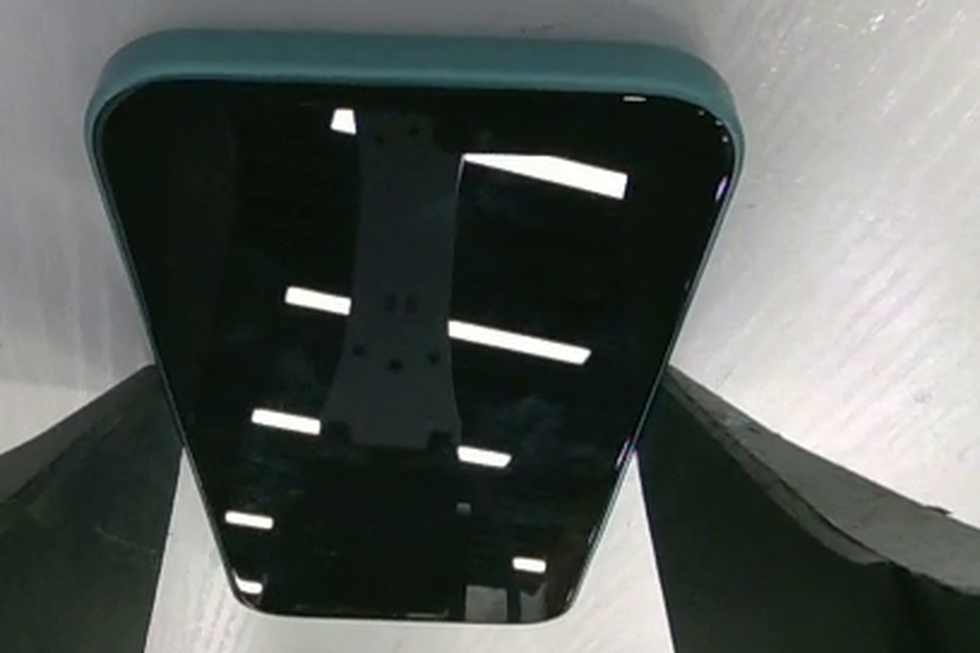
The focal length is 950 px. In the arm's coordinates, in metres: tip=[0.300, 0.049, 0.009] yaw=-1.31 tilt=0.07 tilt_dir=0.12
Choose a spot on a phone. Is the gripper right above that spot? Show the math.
Phone: pixel (411, 253)
Spot straight below the gripper: (410, 382)
Error right in the image ≈ 0.001 m
Error up in the image ≈ 0.042 m
Image right, in the arm's axes = (cos(yaw), sin(yaw)) = (cos(-1.31), sin(-1.31)) = (0.258, -0.966)
Image up, in the arm's axes = (-sin(yaw), cos(yaw)) = (0.966, 0.258)
Move = error right × image right + error up × image up = 0.001 × (0.258, -0.966) + 0.042 × (0.966, 0.258) = (0.041, 0.010) m
New position = tip + move = (0.300, 0.049) + (0.041, 0.010) = (0.341, 0.059) m
Length of the move = √(0.041² + 0.010²) = 0.042 m
Lined up (within 0.02 m)? 0.042 ≥ 0.02, so no
